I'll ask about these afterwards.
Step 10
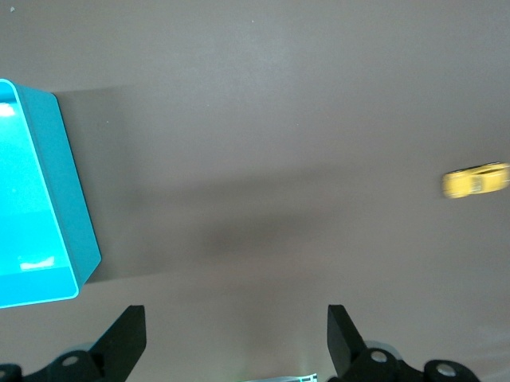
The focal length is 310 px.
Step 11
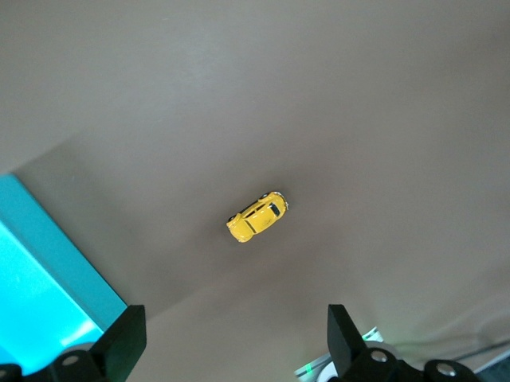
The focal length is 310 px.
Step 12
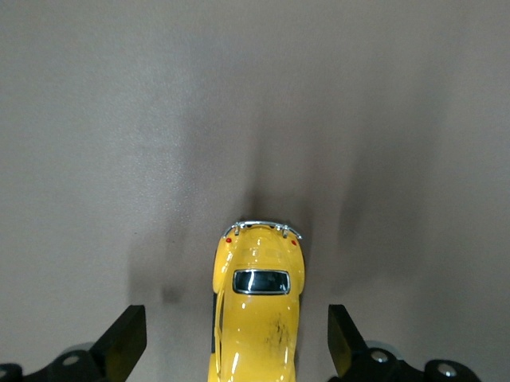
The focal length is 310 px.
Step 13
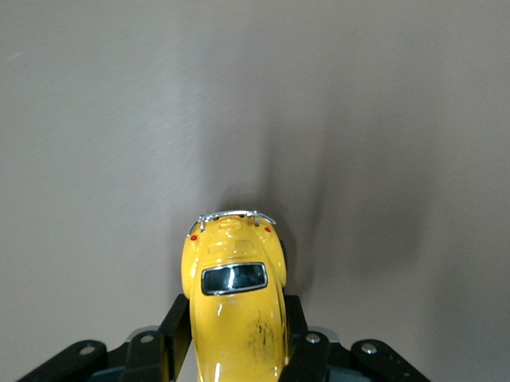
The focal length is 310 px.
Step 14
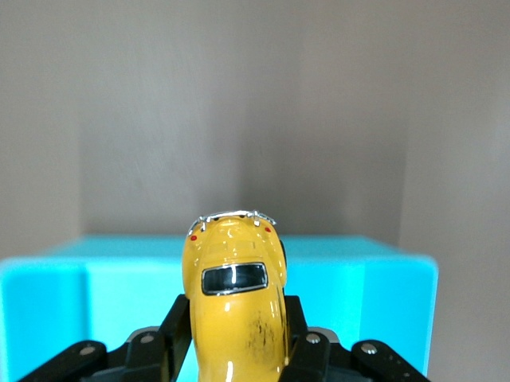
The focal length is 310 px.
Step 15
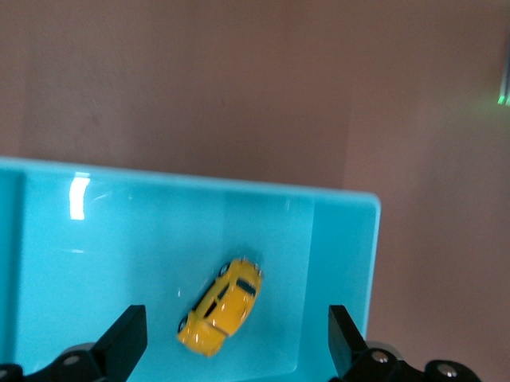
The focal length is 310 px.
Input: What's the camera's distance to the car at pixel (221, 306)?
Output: 29.3 centimeters.
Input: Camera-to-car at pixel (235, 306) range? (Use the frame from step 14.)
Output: 12.0 centimeters.
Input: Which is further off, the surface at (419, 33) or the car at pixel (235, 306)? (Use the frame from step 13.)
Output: The surface at (419, 33).
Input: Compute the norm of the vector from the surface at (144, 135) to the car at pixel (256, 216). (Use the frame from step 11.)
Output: 22.0 centimeters.
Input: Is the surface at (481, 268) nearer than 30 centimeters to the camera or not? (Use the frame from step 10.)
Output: No.
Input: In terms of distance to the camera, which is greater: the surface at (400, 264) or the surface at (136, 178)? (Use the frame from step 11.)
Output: The surface at (400, 264).
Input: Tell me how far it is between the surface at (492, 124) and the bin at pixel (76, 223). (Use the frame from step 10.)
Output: 71.4 centimeters.
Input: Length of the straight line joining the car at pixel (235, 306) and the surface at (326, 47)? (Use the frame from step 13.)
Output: 14.0 centimeters.
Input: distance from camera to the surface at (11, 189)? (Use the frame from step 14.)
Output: 28.3 centimeters.
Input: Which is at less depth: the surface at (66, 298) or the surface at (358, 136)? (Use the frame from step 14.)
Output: The surface at (66, 298).
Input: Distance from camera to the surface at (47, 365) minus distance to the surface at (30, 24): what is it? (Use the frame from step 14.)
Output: -16.8 centimeters.
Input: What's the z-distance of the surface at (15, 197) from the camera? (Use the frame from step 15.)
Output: 25.8 centimeters.
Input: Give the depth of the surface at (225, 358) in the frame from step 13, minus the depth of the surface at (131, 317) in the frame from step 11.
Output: -2.0 centimeters.
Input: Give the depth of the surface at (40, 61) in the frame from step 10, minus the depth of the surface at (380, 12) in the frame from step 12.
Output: 32.2 centimeters.
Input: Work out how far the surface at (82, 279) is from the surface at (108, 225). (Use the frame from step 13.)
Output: 3.7 centimeters.
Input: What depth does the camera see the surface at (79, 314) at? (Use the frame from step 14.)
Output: 29.3 centimeters.
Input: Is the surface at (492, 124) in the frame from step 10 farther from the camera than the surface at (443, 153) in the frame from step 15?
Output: Yes.
